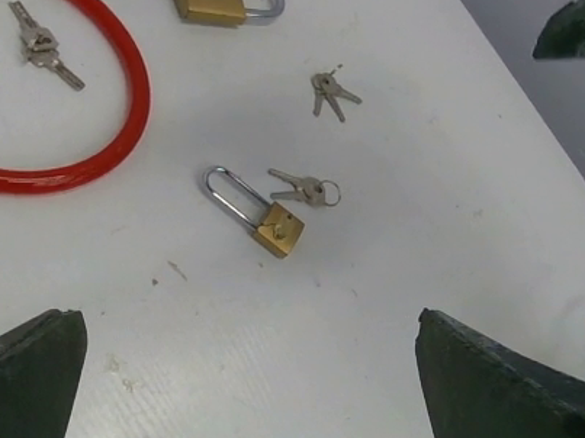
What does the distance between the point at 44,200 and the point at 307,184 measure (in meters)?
0.181

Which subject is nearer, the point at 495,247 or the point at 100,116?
the point at 100,116

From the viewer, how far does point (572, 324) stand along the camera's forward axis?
0.511 m

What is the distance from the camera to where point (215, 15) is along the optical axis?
0.422 meters

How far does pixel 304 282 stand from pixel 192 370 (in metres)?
0.101

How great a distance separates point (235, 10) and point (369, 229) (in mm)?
191

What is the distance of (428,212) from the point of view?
18.59 inches

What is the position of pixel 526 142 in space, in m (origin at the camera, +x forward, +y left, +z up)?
(0.607, -0.238, 0.077)

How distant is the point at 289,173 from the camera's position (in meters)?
0.408

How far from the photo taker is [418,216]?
46.4 cm

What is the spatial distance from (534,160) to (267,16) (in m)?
0.316

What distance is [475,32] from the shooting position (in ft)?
2.148

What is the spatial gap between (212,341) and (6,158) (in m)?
0.151

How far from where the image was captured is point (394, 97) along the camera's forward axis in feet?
1.697

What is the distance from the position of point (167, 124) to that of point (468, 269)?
26.3 centimetres

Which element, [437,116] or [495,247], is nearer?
[495,247]

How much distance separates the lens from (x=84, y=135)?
1.087 feet

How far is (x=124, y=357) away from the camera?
0.286m

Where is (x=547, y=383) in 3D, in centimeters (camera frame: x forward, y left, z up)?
(9.5, -4.2, -2.7)

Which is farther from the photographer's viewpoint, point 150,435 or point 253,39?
point 253,39

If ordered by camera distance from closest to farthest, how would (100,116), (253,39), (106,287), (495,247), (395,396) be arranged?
(106,287) < (100,116) < (395,396) < (253,39) < (495,247)

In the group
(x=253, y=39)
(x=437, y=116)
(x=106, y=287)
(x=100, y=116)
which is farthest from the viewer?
(x=437, y=116)

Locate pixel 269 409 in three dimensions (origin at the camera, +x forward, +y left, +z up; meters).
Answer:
(0.317, 0.013, -0.108)
